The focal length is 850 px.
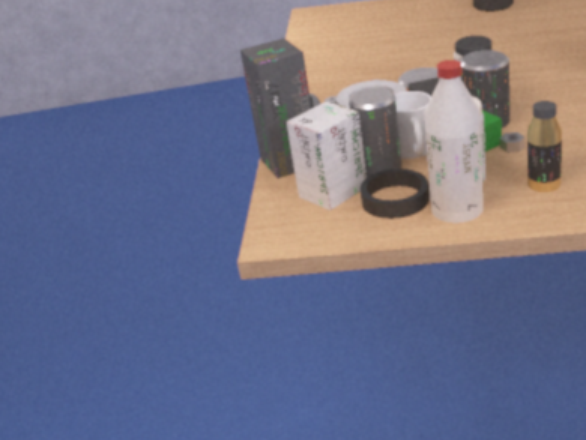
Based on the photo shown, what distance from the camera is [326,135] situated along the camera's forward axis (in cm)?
111.4

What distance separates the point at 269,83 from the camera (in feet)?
3.897

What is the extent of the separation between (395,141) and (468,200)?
0.162 meters

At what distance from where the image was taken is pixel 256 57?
3.904 ft

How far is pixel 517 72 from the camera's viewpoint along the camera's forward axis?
4.806 ft

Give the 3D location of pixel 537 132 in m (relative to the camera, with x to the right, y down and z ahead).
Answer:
(0.318, -0.114, 1.084)

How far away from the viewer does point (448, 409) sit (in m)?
2.088

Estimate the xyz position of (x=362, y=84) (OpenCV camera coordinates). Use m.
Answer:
(0.116, -0.225, 1.396)

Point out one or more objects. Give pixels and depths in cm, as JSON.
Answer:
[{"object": "bottle", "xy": [454, 147], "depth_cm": 103.5}, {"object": "can", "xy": [489, 81], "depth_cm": 124.1}, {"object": "box", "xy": [328, 153], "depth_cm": 112.7}]

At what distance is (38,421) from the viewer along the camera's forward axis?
228.7cm

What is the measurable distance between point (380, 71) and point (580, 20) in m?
0.430

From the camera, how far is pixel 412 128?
123.1 centimetres

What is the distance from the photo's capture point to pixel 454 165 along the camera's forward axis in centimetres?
104.8
